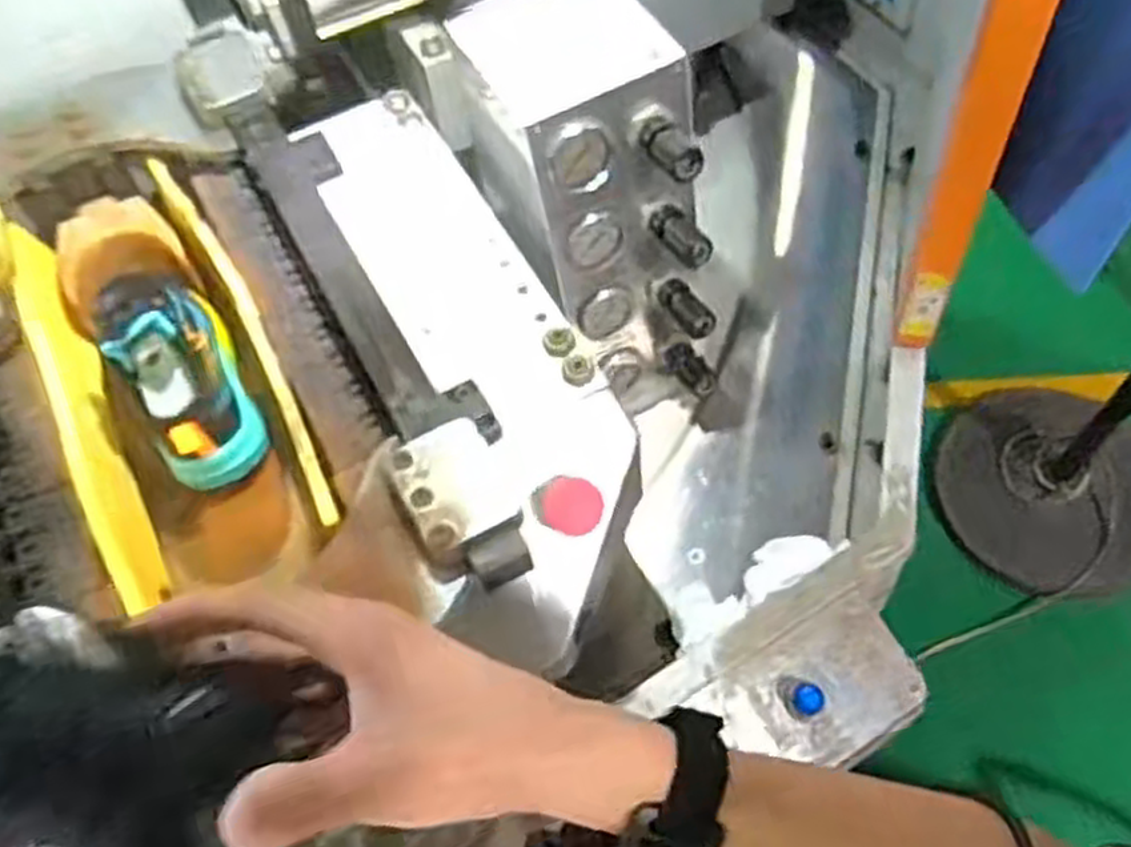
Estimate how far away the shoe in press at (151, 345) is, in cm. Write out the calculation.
Edge pixels: (86, 204), (240, 484)
True span: about 24.7 cm
Span in pixels = sqrt((240 - 86)^2 + (484 - 204)^2) = 320 px
Focal length: about 970 px
Distance from the camera = focal length * true span / span in pixels = 970 * 24.7 / 320 = 74.9 cm
